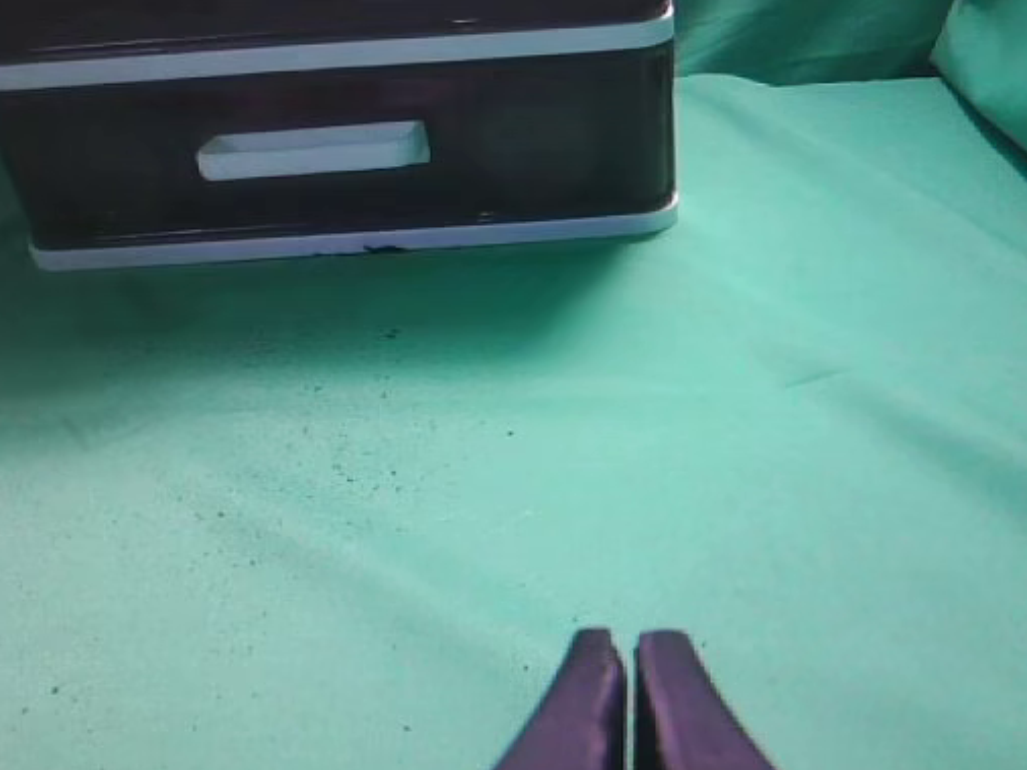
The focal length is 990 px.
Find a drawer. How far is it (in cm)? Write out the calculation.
Pixel: (494, 143)
Edge pixels: (10, 176), (672, 128)
Span in pixels = √((672 − 10)² + (176 − 128)²) = 664 px
True span ≈ 32.2 cm
Depth = focal length × true span ÷ span in pixels = 990 × 32.2 ÷ 664 = 48.0 cm
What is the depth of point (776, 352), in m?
0.402
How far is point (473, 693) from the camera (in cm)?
27.6
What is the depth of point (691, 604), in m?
0.296
